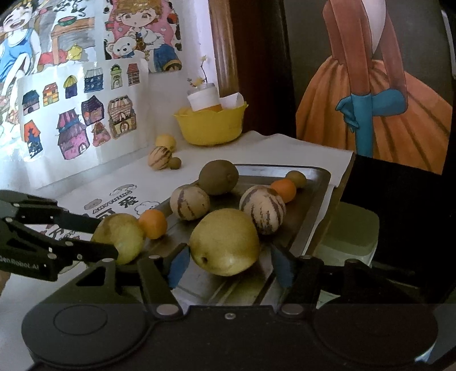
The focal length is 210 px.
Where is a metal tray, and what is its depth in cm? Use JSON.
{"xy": [200, 287], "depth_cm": 16.7}
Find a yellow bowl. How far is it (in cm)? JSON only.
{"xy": [201, 128], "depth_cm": 50.3}
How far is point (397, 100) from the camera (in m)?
0.467
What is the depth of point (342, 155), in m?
0.413
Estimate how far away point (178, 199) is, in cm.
24.9
